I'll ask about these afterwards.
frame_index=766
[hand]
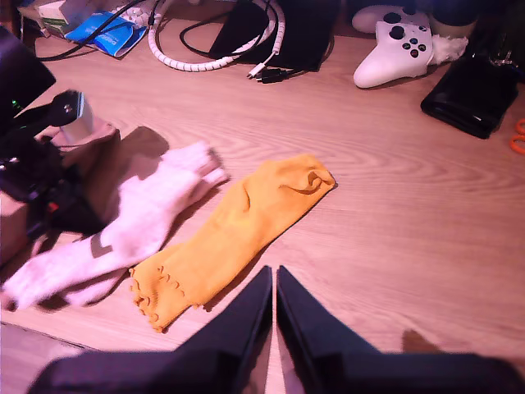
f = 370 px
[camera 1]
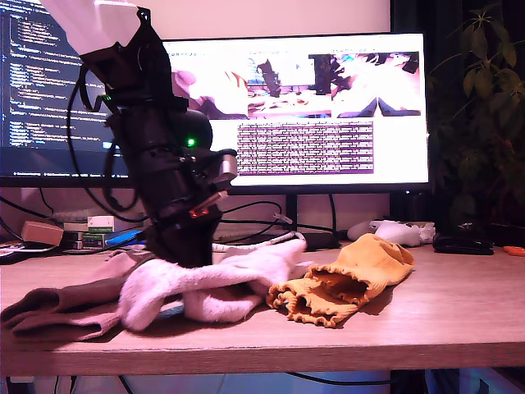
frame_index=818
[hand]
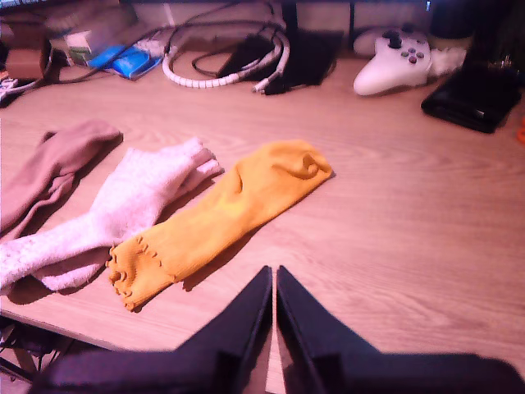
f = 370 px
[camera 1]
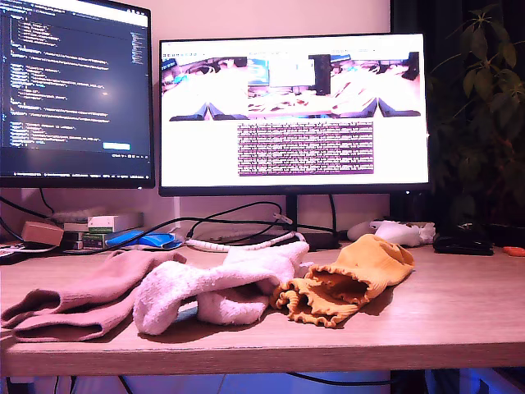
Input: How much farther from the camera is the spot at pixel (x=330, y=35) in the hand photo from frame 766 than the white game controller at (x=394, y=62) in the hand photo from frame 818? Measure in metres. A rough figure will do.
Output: 0.08 meters
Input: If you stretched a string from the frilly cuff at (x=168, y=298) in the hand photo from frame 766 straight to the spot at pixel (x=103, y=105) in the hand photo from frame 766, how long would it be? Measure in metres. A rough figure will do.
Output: 0.34 meters
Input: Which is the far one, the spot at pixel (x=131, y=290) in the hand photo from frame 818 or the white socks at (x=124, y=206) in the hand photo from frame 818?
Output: The white socks at (x=124, y=206) in the hand photo from frame 818
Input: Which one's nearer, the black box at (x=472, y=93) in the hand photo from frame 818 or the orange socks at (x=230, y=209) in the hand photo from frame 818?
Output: The orange socks
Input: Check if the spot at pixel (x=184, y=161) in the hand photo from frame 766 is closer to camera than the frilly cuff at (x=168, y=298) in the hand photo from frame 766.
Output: No
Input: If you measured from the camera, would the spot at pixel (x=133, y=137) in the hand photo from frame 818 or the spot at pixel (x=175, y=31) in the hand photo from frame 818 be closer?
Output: The spot at pixel (x=133, y=137) in the hand photo from frame 818
